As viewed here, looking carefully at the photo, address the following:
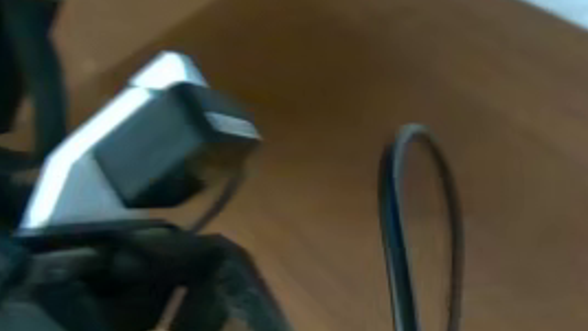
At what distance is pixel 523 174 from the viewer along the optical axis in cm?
65.0

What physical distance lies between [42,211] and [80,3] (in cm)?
69.1

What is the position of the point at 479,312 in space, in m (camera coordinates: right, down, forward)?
(0.154, 0.121, 0.573)

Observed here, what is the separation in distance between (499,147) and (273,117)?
0.26m

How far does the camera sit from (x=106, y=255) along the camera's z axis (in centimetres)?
27.5

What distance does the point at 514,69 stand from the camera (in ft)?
2.44

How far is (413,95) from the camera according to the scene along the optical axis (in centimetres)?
76.6

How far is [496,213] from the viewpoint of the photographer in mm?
630

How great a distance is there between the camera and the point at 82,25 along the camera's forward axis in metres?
0.91

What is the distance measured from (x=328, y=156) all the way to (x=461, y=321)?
0.794 ft

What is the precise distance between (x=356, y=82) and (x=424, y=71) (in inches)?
3.09

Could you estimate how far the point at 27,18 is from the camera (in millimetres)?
283

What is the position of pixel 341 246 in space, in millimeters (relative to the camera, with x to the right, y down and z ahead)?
(46, 75, 664)

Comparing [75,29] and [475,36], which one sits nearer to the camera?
[475,36]

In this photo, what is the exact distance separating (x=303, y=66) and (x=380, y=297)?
1.110 ft

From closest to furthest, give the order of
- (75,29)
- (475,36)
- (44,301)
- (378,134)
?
1. (44,301)
2. (378,134)
3. (475,36)
4. (75,29)

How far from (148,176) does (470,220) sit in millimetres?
436

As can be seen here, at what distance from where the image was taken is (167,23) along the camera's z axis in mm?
979

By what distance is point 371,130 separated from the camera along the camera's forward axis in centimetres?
75.1

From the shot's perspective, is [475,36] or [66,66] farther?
[66,66]

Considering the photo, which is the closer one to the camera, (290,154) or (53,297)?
(53,297)

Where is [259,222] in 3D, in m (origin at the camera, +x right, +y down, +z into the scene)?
(-0.029, 0.055, 0.716)

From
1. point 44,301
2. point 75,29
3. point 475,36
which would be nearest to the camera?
point 44,301
